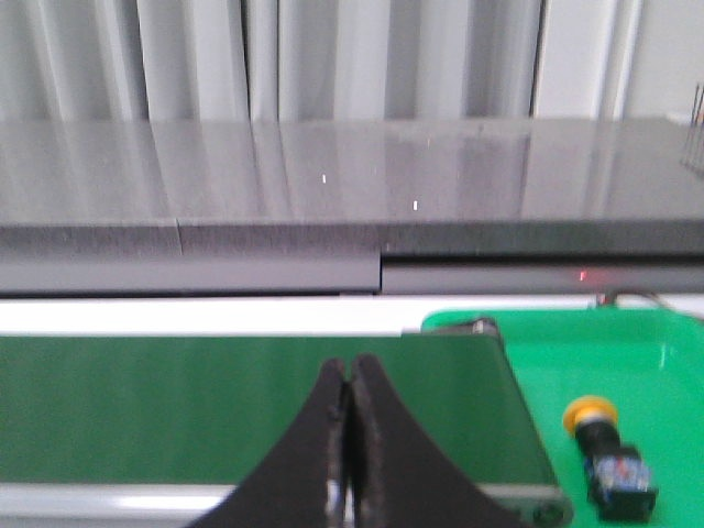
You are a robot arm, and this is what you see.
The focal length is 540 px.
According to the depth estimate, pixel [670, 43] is one hundred seven centimetres from the camera.
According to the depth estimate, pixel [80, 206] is sixty-four centimetres from the camera.
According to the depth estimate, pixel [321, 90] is one hundred fourteen centimetres from the camera.
